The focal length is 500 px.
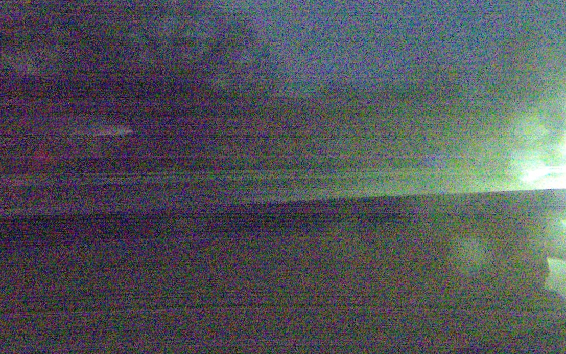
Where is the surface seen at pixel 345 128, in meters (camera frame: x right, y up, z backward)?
(4.21, 3.10, -33.37)

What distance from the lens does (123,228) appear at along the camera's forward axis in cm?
483

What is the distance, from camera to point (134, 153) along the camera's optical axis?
2697cm

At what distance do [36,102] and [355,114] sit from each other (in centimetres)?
1922

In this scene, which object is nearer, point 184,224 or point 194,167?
point 184,224

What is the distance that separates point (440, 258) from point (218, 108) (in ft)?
84.2

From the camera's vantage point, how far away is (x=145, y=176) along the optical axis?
25.5 m

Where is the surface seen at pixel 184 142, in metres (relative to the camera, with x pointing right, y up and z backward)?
(-5.48, 1.89, -28.24)

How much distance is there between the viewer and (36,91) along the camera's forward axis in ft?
80.5

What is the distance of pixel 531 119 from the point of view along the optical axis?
42684mm

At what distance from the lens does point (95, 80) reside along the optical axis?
25.5 metres

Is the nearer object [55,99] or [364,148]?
[55,99]

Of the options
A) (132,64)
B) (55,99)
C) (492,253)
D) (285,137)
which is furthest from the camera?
(132,64)

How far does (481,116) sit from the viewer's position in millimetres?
39712

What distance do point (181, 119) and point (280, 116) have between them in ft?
20.8

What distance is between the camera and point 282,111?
3113 centimetres

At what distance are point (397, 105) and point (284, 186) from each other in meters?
14.2

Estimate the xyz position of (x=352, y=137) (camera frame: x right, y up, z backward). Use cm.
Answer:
(473, 259, -3389)

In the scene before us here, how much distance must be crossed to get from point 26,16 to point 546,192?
34.1 meters

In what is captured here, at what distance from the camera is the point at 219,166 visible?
2727 centimetres

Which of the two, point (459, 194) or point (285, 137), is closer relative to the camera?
point (459, 194)

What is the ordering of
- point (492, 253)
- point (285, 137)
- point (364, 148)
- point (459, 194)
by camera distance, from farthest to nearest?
point (364, 148)
point (285, 137)
point (459, 194)
point (492, 253)

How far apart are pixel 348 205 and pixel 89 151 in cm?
2248
